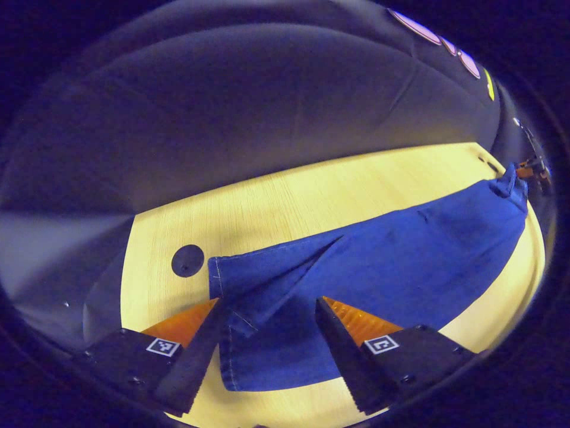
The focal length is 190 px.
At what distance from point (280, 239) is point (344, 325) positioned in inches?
6.00

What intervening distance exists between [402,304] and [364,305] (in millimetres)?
51

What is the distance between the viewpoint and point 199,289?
201 millimetres

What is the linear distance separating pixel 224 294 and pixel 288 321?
0.268 ft

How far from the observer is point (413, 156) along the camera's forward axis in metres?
0.33

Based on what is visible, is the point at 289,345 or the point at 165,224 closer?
the point at 289,345

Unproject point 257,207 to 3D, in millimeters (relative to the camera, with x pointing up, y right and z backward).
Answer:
(11, -39, -271)

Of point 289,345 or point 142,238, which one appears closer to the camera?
point 289,345

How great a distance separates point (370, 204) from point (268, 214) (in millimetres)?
150

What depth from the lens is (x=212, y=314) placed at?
0.389 ft

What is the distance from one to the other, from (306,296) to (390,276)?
108mm

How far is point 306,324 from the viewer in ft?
0.57

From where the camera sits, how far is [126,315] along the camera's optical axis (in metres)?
0.17

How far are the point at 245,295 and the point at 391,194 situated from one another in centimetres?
26.8

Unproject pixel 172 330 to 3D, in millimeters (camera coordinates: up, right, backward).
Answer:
(-80, -66, -79)

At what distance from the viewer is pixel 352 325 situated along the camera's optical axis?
9.7 centimetres

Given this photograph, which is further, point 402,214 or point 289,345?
point 402,214

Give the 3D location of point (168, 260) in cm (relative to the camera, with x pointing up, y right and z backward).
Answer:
(-7.5, -16.5, -22.6)

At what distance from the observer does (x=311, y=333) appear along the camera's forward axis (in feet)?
0.54

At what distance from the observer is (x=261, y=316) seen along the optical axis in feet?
0.58

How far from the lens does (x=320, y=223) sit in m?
0.25
